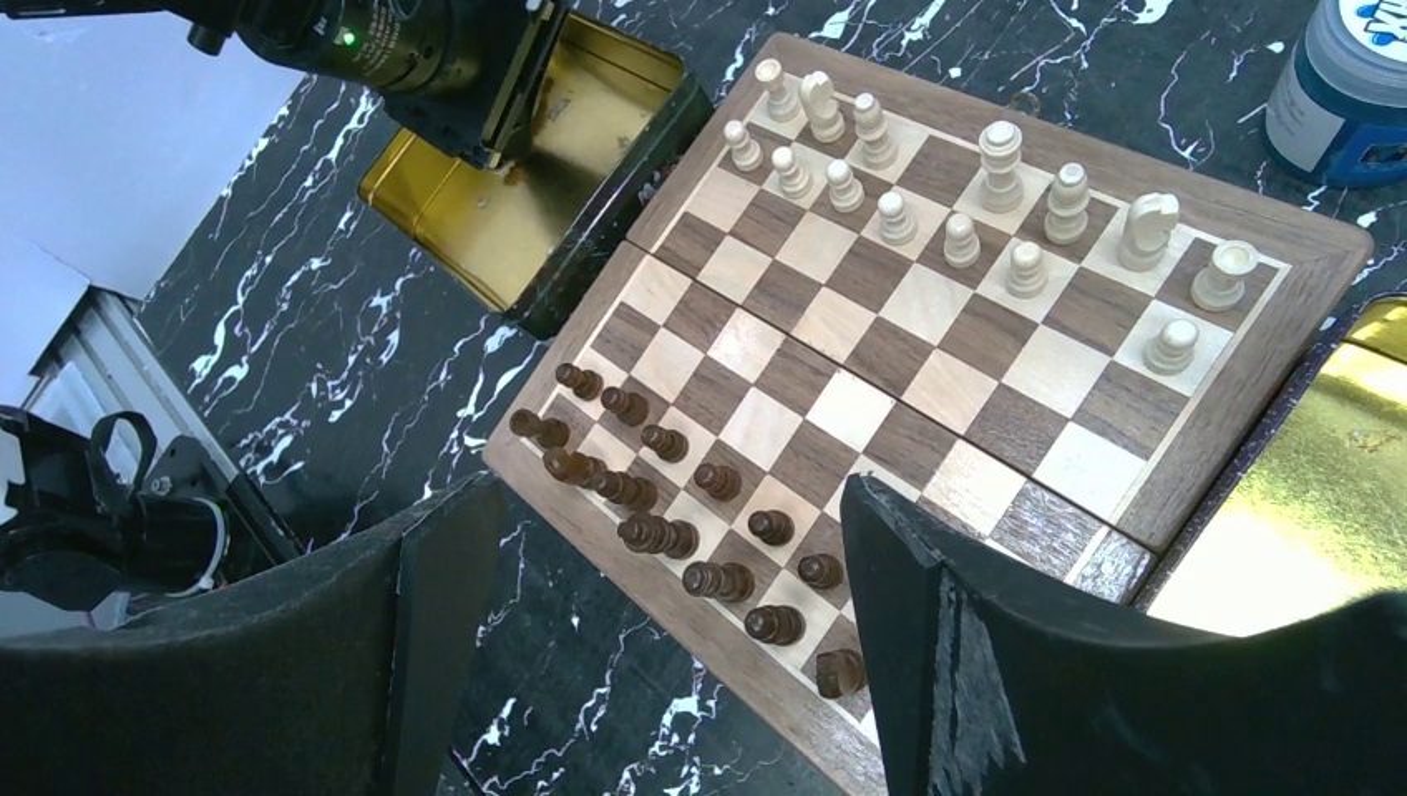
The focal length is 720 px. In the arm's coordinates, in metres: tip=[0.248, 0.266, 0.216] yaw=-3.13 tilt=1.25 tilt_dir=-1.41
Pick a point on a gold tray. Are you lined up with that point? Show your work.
Gold tray: pixel (1296, 551)
Where the gripper would land, going straight down: (850, 574)
Error right in the image ≈ 0.161 m
Error up in the image ≈ 0.001 m
Image right, in the arm's axes = (cos(yaw), sin(yaw)) = (cos(-3.13), sin(-3.13)) = (-1.000, -0.012)
Image up, in the arm's axes = (-sin(yaw), cos(yaw)) = (0.012, -1.000)
Move = error right · image right + error up · image up = 0.161 · (-1.000, -0.012) + 0.001 · (0.012, -1.000) = (-0.161, -0.003) m
Target = tip + move = (0.248, 0.266) + (-0.161, -0.003) = (0.087, 0.263) m
Length of the move = √((-0.161)² + (-0.003)²) = 0.161 m
Lined up (within 0.02 m)? 0.161 ≥ 0.02, so no
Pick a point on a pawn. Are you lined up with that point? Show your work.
Pawn: pixel (959, 241)
Where the gripper would land, going straight down: (850, 574)
Error right in the image ≈ 0.062 m
Error up in the image ≈ 0.131 m
Image right, in the arm's axes = (cos(yaw), sin(yaw)) = (cos(-3.13), sin(-3.13)) = (-1.000, -0.012)
Image up, in the arm's axes = (-sin(yaw), cos(yaw)) = (0.012, -1.000)
Move = error right · image right + error up · image up = 0.062 · (-1.000, -0.012) + 0.131 · (0.012, -1.000) = (-0.060, -0.132) m
Target = tip + move = (0.248, 0.266) + (-0.060, -0.132) = (0.188, 0.134) m
Length of the move = √((-0.060)² + (-0.132)²) = 0.145 m
Lined up (within 0.02 m)? 0.145 ≥ 0.02, so no
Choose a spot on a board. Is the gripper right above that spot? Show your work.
Board: pixel (833, 357)
Where the gripper would land, going straight down: (850, 574)
Error right in the image ≈ 0.001 m
Error up in the image ≈ 0.097 m
Image right, in the arm's axes = (cos(yaw), sin(yaw)) = (cos(-3.13), sin(-3.13)) = (-1.000, -0.012)
Image up, in the arm's axes = (-sin(yaw), cos(yaw)) = (0.012, -1.000)
Move = error right · image right + error up · image up = 0.001 · (-1.000, -0.012) + 0.097 · (0.012, -1.000) = (0.000, -0.097) m
Target = tip + move = (0.248, 0.266) + (0.000, -0.097) = (0.248, 0.169) m
Length of the move = √(0.000² + (-0.097)²) = 0.097 m
Lined up (within 0.02 m)? 0.097 ≥ 0.02, so no
